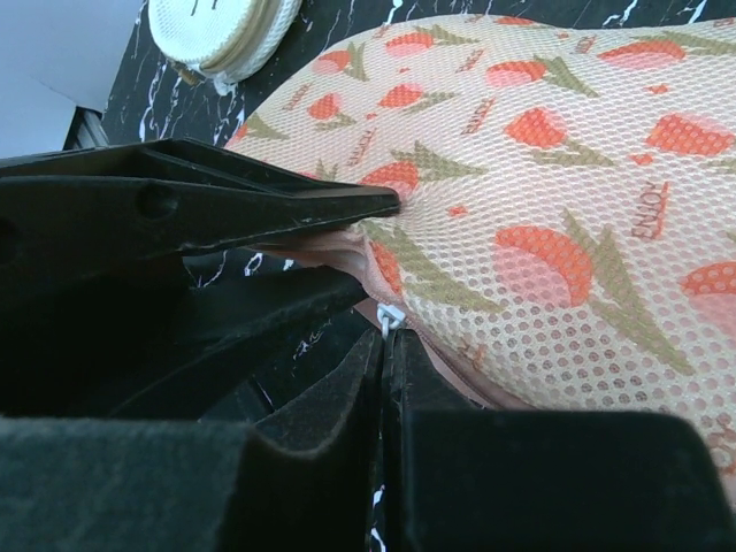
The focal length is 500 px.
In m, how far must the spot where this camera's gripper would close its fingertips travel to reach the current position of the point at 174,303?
0.066

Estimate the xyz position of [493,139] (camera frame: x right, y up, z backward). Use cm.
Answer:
(4.5, 4.8, -17.3)

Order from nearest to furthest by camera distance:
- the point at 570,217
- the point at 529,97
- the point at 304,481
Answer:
the point at 304,481 → the point at 570,217 → the point at 529,97

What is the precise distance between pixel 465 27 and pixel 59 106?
24.03 inches

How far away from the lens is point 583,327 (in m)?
0.119

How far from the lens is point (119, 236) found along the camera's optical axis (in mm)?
113

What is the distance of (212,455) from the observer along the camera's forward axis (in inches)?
1.29

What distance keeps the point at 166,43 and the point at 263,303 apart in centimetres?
38.5

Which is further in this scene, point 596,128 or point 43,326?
point 596,128

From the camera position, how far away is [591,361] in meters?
0.114

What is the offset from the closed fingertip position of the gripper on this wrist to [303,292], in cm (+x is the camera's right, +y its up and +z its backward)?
(-2.5, 1.4, -0.7)

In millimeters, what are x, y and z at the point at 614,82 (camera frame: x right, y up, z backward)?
(87, 69, -169)

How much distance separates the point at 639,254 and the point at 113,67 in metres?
0.701

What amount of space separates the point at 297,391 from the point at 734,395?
0.284 m

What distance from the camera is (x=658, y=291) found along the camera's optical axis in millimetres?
118

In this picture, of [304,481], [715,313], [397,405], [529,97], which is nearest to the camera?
[304,481]

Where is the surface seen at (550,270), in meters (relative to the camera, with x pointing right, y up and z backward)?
(0.049, 0.001, -0.129)

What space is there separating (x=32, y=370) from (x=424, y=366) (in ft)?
0.280

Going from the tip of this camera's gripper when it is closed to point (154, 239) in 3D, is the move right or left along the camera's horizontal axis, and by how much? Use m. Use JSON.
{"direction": "left", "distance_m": 0.054}

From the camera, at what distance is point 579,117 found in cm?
16.3

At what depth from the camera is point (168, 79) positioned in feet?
1.715

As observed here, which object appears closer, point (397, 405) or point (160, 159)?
point (397, 405)

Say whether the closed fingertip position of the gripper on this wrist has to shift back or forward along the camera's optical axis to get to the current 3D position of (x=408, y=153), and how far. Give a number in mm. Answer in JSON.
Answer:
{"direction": "forward", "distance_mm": 39}

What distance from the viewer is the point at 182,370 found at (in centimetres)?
12.8

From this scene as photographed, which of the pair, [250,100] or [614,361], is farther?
[250,100]

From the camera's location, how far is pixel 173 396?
12.7 centimetres

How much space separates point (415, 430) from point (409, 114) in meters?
0.189
